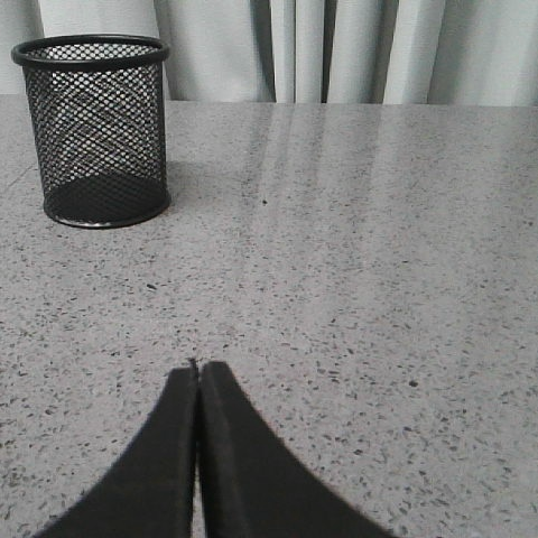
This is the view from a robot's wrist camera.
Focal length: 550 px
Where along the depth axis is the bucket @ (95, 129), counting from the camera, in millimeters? About 314 millimeters.
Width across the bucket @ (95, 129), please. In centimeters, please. About 7.8 centimeters.
